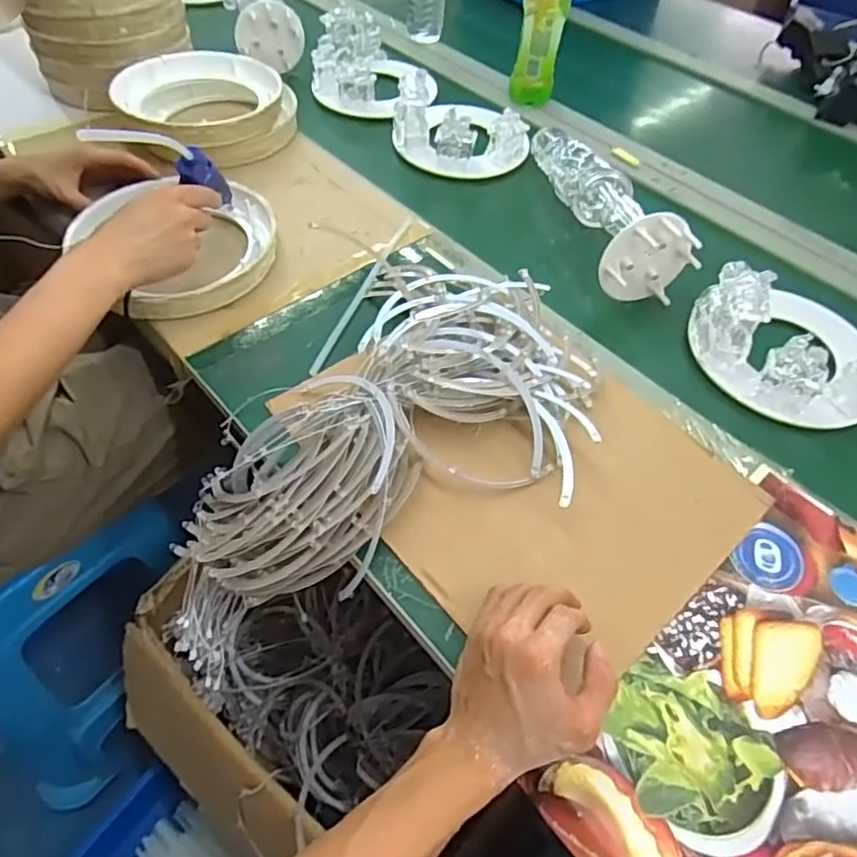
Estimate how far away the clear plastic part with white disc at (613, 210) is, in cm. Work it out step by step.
Edges: (531, 137), (701, 266)
Physical size ~ 25.9 cm
Size in the image = sqrt((701 - 531)**2 + (266 - 137)**2) = 213 px
Focal length ~ 630 px
Depth = focal length * physical size / size in the image = 630 * 25.9 / 213 = 76.6 cm
